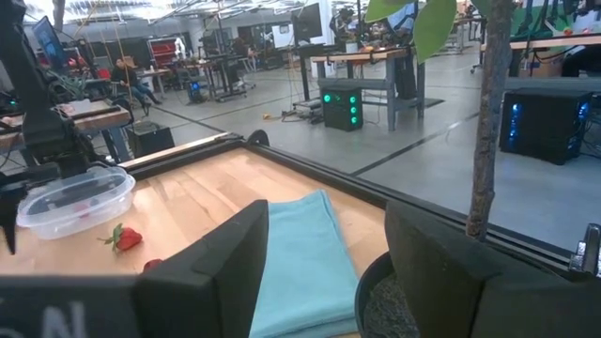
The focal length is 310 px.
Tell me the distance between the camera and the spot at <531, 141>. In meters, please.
2.46
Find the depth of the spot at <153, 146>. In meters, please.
2.39
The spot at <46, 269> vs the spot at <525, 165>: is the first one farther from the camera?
no
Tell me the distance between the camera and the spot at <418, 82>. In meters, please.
3.59
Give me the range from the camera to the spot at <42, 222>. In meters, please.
0.47
